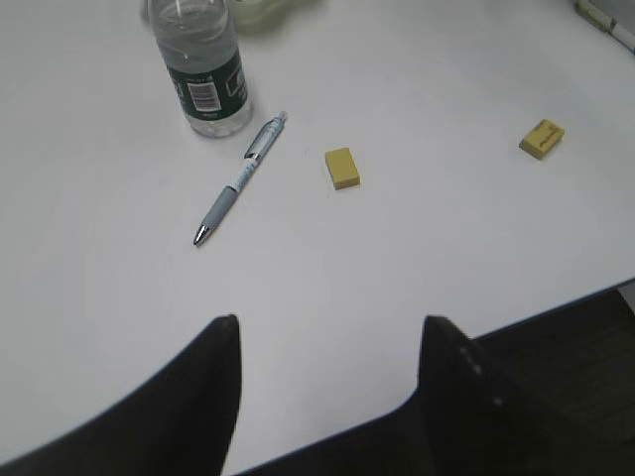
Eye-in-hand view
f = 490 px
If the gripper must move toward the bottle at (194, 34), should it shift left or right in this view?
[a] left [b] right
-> a
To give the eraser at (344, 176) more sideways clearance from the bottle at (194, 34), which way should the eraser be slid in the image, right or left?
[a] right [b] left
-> a
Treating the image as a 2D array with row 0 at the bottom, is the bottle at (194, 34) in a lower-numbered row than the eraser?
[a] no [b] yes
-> a
